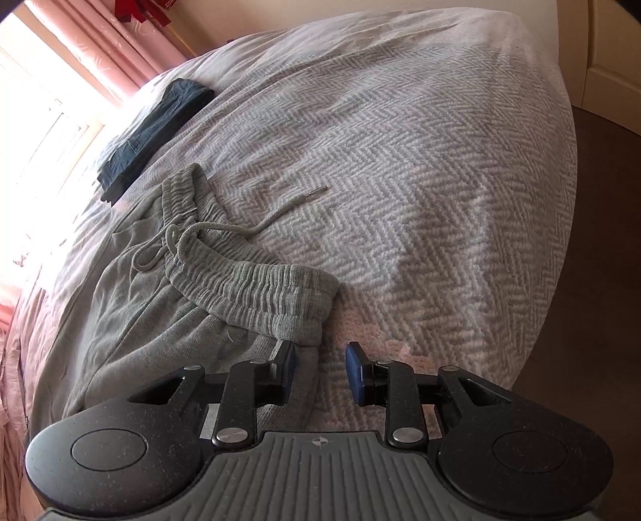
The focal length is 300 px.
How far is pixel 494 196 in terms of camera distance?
145mm

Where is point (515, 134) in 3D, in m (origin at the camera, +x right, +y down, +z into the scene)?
(0.131, -0.096, 0.152)

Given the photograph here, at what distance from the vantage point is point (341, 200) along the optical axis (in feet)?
0.669

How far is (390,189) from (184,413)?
17.2 centimetres

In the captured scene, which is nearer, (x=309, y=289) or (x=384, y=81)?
(x=309, y=289)

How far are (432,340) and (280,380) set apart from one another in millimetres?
90

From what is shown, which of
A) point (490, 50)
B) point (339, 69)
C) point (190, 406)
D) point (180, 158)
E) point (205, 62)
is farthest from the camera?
point (205, 62)

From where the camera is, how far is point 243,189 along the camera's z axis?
10.30 inches

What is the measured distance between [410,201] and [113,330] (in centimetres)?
32.3

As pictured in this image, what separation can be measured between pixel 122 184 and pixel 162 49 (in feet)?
4.700

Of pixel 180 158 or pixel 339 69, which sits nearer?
pixel 339 69

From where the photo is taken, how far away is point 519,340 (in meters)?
0.133

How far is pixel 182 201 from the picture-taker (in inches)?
11.87

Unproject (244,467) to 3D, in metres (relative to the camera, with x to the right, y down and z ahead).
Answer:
(-0.015, 0.037, 0.047)

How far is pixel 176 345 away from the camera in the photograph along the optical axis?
8.14 inches

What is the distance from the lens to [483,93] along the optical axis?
0.172 m

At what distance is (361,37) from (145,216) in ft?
1.215

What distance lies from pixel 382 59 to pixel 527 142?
18.5 centimetres

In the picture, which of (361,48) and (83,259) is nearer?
(361,48)

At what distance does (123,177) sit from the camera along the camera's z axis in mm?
445

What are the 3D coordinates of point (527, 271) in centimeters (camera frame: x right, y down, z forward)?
(11.6, -0.3, 13.8)

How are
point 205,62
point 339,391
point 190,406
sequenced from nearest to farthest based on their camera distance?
point 190,406 < point 339,391 < point 205,62

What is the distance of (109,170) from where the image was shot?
1.665 ft
